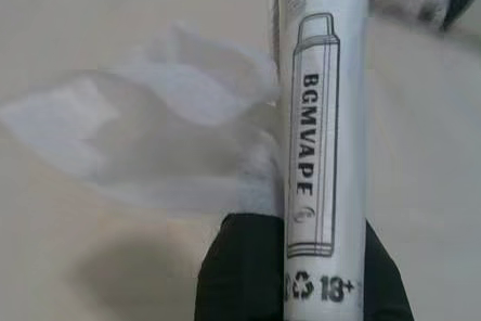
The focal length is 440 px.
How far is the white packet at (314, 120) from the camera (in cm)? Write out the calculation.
Real size: about 1.3 cm
Edges: (285, 120), (363, 122)
Apparent size = sqrt((363 - 285)^2 + (122 - 120)^2) = 78 px
Depth = focal length * real size / apparent size = 440 * 1.3 / 78 = 7.3 cm
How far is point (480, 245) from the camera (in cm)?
21.4
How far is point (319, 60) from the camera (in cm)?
7.8
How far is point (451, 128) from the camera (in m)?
0.282
